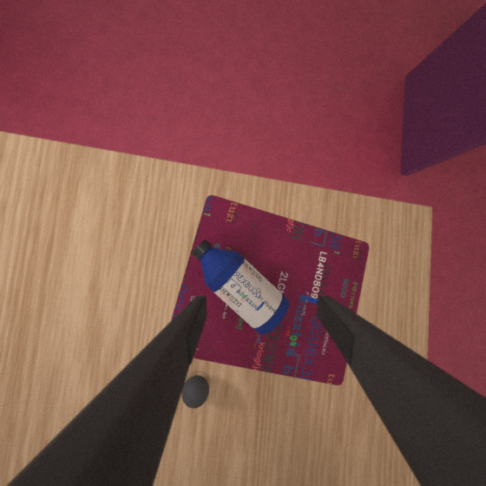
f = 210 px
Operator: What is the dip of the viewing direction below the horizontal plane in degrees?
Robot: 80°.
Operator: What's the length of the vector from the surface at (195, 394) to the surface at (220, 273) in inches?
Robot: 6.9 inches.
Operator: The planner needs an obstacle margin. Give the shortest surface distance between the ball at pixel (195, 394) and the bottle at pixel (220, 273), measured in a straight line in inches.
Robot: 4.1 inches.
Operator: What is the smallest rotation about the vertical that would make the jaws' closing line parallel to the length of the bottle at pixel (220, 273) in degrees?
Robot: 43°.
